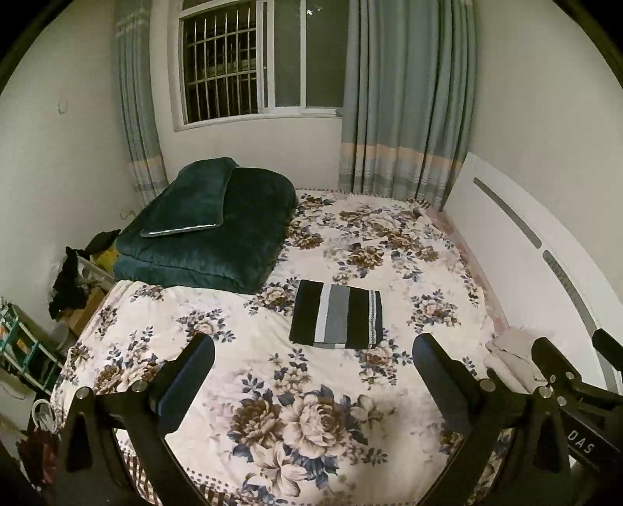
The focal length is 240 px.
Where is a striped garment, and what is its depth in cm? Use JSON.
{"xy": [337, 320], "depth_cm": 76.5}
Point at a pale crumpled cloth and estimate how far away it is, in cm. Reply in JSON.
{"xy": [510, 357], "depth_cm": 56.1}
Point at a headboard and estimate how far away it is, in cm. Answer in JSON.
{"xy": [518, 248], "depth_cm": 78.7}
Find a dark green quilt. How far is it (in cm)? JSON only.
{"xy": [210, 234], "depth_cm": 88.7}
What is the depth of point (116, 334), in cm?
67.0
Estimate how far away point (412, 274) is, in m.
0.962
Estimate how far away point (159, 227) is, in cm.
85.9
